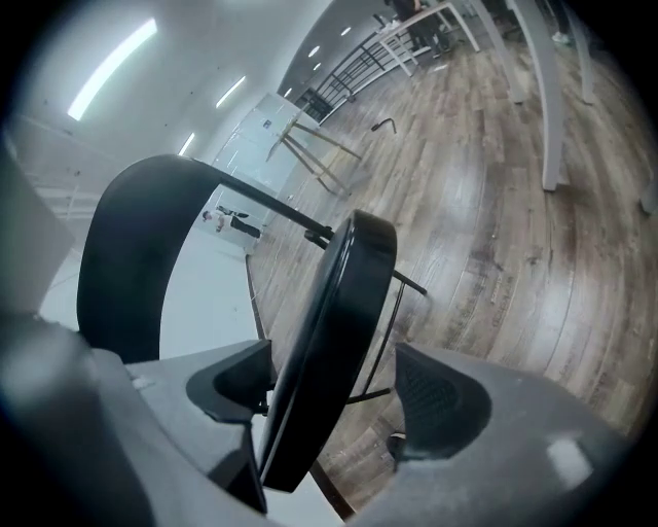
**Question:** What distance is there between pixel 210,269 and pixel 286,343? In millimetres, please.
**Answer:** ~2159 mm

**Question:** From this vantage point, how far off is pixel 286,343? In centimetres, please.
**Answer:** ~113.2 cm

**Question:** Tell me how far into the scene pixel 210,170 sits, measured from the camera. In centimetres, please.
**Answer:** ~18.5 cm

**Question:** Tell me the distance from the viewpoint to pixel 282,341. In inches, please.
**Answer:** ~46.8 in

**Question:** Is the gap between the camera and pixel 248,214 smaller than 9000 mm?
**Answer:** yes

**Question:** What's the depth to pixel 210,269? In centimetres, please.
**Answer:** ~227.6 cm

